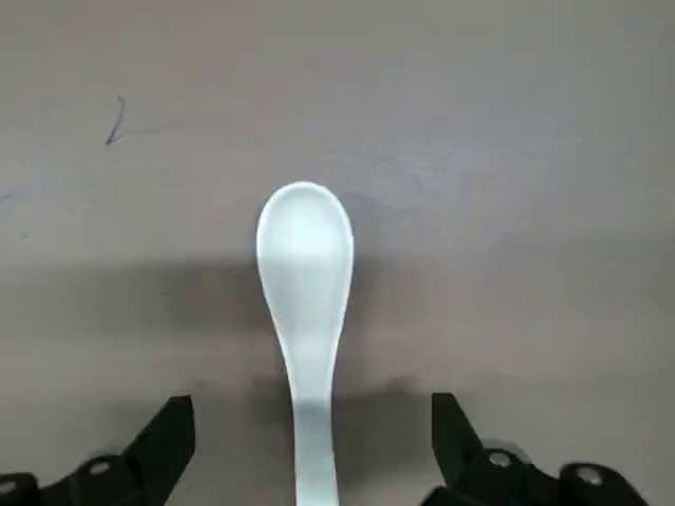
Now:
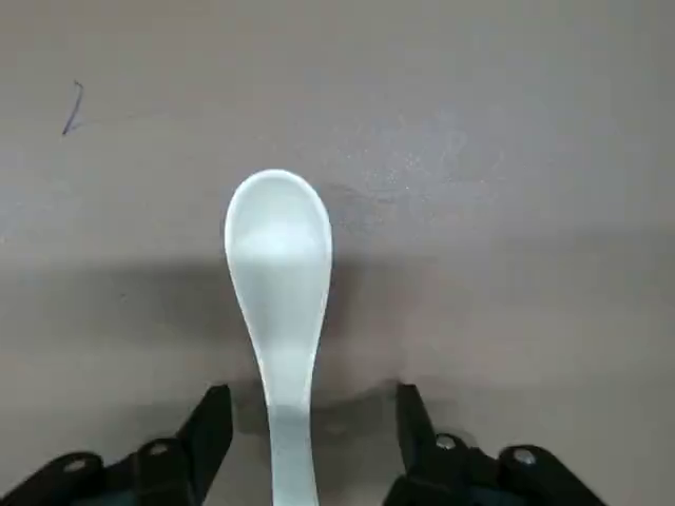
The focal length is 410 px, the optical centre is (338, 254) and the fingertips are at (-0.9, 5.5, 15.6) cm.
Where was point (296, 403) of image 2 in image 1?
[318, 395]
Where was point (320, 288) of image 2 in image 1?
[343, 288]
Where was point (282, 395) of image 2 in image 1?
[306, 387]
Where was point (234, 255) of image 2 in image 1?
[264, 260]
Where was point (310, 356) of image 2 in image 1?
[333, 351]
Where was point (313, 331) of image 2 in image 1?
[336, 327]
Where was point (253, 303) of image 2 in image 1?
[280, 302]
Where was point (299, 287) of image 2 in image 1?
[322, 287]
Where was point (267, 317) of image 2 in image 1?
[293, 315]
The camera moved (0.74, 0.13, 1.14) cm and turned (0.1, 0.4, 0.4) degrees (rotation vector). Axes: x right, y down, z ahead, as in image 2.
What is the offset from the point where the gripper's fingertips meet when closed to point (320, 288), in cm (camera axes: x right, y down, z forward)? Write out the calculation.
Same point in image 1: (343, 288)
Lens distortion: small
Without the rotation = (343, 288) rotated by (-0.1, -0.4, -0.4) degrees = (340, 289)
Shift in x = 340 - 320 = 20 px
Pixels from centre = 340 - 338 = 2 px
Depth = (focal length * move right - pixels from centre * move ahead) / shift = (410 * 0.74 - 2 * 1.14) / 20 = (303.4 - 2.28) / 20 = 301.12 / 20 = 15.1 cm
Right of the camera = (x - centre x) * depth / focal length = (320 - 338) * 15.1 / 410 = -0.7 cm
Down from the camera = (y - centre y) * depth / focal length = (288 - 254) * 15.1 / 410 = 1.3 cm
From the fingertips = (right, down, depth) - fingertips = (-0.7, 1.3, 15.1) - (-0.9, 5.5, 15.6) = (0.2, -4.2, -0.5) cm
If I closed now, would that point be between the fingertips? no
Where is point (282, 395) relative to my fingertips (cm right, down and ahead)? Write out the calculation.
Same point in image 1: (306, 387)
Lens distortion: small
Without the rotation = (306, 387) rotated by (-0.1, -0.4, -0.4) degrees = (304, 388)
Shift in x = 304 - 282 = 22 px
Pixels from centre = 304 - 338 = -34 px
Depth = (focal length * move right - pixels from centre * move ahead) / shift = (410 * 0.74 - (-34) * 1.14) / 22 = (303.4 - (-38.76)) / 22 = 342.16 / 22 = 15.6 cm
Right of the camera = (x - centre x) * depth / focal length = (282 - 338) * 15.6 / 410 = -2.1 cm
Down from the camera = (y - centre y) * depth / focal length = (395 - 254) * 15.6 / 410 = 5.4 cm
From the fingertips = (right, down, depth) - fingertips = (-2.1, 5.4, 15.6) - (-0.9, 5.5, 15.6) = (-1.2, -0.1, 0.0) cm
If I closed now, would that point be between the fingertips? yes
